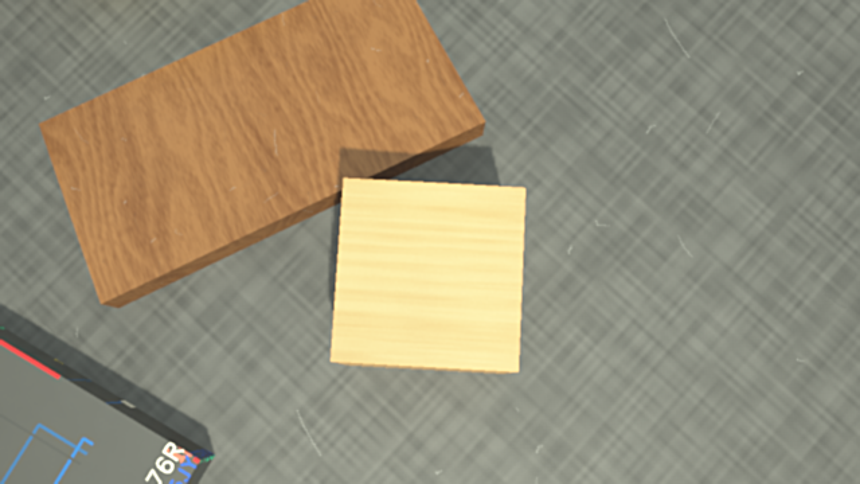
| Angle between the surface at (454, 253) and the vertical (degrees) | 90 degrees |
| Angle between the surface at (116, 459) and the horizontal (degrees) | 0 degrees |
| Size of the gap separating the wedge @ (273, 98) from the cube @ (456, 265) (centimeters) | 0.6 centimetres |
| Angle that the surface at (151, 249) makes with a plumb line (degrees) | 77 degrees |
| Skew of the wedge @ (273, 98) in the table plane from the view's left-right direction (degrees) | 26 degrees |
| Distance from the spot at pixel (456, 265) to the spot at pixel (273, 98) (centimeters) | 9.9 centimetres |
